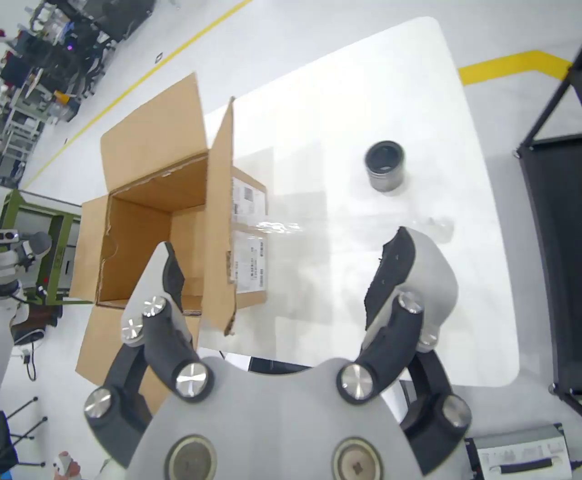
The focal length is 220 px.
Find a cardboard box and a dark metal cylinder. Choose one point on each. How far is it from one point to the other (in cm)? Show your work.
Cardboard box: at (170, 187), depth ≈ 42.3 cm
Dark metal cylinder: at (384, 157), depth ≈ 28.4 cm
Gap in the image plane ≈ 35.8 cm
Depth gap = 42.3 - 28.4 = 13.9 cm
Straight-line distance = sqrt(gap in the image plane^2 + depth gap^2) = sqrt(35.8^2 + 13.9^2) = 38.4 cm
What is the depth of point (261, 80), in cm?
146.4
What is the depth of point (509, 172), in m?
0.71
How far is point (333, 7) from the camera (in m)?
1.28
